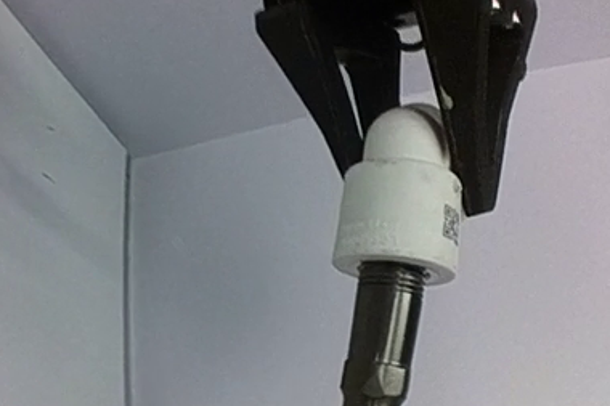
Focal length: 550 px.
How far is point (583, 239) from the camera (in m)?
0.628
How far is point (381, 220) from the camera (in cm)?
14.5
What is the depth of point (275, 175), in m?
0.795
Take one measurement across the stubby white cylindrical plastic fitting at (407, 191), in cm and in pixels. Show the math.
Actual span ≈ 3.5 cm
Opposite edges: (345, 185), (462, 198)
Span in pixels = √((462 - 345)² + (198 - 185)²) = 118 px
